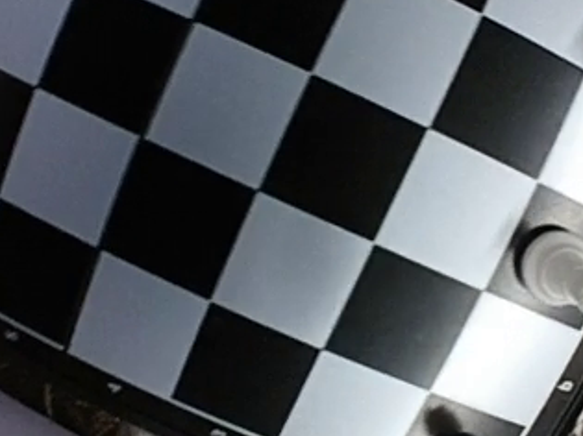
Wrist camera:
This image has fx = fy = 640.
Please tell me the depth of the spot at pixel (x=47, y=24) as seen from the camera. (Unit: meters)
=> 0.152 meters
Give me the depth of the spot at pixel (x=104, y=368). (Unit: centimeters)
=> 16.8 centimeters
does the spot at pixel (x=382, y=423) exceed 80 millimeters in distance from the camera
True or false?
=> true
